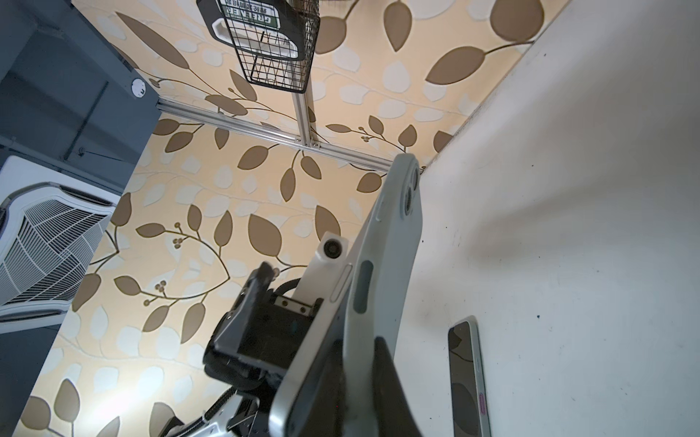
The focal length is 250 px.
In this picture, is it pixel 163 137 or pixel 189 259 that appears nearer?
pixel 189 259

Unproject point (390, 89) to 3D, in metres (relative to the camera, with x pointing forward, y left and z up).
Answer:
(0.577, -0.074, 0.272)

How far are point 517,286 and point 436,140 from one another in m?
0.504

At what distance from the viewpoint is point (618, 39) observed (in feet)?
0.796

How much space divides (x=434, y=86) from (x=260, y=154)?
2.043 feet

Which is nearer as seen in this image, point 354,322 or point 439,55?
point 354,322

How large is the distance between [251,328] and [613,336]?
0.296 meters

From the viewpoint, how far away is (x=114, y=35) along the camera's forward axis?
0.623m

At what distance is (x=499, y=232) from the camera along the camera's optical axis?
1.180ft

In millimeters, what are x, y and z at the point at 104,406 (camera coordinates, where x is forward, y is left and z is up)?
(662, 688, -491)

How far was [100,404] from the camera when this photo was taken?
0.663m

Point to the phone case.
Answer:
[382,265]

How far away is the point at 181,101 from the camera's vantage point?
84.2 cm

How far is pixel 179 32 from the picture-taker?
566mm

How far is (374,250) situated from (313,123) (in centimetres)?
75.4

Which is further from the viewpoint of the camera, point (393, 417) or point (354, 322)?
point (354, 322)

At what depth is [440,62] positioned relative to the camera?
484 mm

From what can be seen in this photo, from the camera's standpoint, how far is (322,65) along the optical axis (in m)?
0.558
